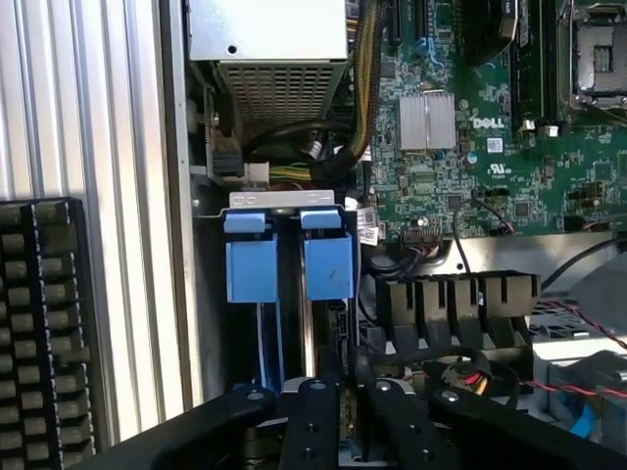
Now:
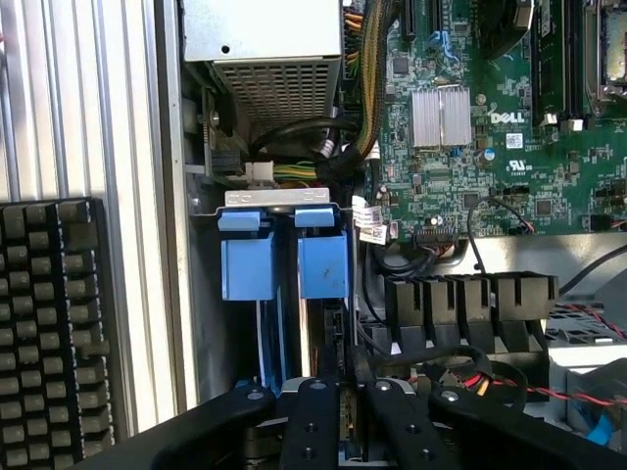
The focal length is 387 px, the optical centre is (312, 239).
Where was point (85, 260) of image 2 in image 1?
[65, 264]
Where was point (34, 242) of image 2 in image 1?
[8, 245]
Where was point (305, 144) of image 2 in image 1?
[293, 145]
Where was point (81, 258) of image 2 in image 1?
[60, 262]
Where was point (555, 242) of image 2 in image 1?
[532, 242]
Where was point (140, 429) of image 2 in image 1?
[122, 438]
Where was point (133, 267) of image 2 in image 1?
[115, 270]
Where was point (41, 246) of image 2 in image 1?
[16, 249]
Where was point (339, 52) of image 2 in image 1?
[345, 56]
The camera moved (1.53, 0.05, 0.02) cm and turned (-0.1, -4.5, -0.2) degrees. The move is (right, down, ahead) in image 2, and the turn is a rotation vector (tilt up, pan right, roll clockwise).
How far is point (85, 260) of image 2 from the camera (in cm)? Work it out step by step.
Match in image 1: (65, 264)
Lens distortion: small
Corrected for the turn = (65, 264) rotated by (0.1, 4.5, 0.2) degrees = (106, 261)
Parallax in x = 106 - 85 = 21 px
Pixels from centre = 106 - 312 = -206 px
Depth = (focal length × move right - pixels from centre × move ahead) / parallax = (387 × 1.53 - (-206) × 0.02) / 21 = (592.11 - (-4.12)) / 21 = 596.23 / 21 = 28.4 cm
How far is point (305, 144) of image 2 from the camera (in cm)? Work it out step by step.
Match in image 1: (293, 145)
Lens distortion: small
Corrected for the turn = (293, 145) rotated by (0.1, 4.5, 0.2) degrees = (324, 144)
Parallax in x = 324 - 305 = 19 px
Pixels from centre = 324 - 312 = 12 px
Depth = (focal length × move right - pixels from centre × move ahead) / parallax = (387 × 1.53 - 12 × 0.02) / 19 = (592.11 - 0.24) / 19 = 591.87 / 19 = 31.2 cm
